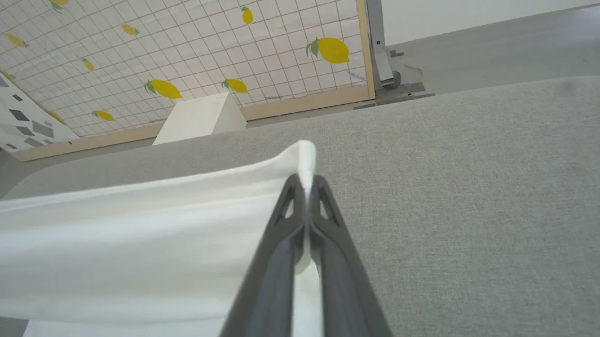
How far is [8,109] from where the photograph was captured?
109.9 centimetres

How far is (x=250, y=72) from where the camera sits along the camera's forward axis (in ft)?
2.874

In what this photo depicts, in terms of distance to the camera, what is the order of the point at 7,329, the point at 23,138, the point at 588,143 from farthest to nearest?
1. the point at 23,138
2. the point at 7,329
3. the point at 588,143

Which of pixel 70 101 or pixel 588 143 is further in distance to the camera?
pixel 70 101

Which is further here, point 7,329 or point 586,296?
point 7,329

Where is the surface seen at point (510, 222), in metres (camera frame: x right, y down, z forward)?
(0.169, 0.044, 0.223)

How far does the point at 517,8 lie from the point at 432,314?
1.008 metres

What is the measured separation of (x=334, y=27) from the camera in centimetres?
73.7

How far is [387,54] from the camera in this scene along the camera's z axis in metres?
0.939

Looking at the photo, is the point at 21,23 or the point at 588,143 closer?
the point at 588,143

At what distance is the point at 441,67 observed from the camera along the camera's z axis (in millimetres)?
901

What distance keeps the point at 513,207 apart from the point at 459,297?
0.303 feet

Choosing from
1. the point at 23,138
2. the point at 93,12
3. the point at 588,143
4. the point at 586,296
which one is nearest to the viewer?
the point at 586,296

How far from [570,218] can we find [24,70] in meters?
1.454

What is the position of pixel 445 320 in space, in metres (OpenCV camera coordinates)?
(0.101, 0.105, 0.194)

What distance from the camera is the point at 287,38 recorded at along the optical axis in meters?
0.773

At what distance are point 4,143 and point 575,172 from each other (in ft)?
6.663

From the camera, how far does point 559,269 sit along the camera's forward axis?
0.637ft

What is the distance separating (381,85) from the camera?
2.838 ft

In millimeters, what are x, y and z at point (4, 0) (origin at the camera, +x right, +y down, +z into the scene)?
(-860, -489, 729)

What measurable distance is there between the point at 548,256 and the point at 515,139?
4.80 inches

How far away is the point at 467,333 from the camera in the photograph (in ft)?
0.612

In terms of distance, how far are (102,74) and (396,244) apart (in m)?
1.105
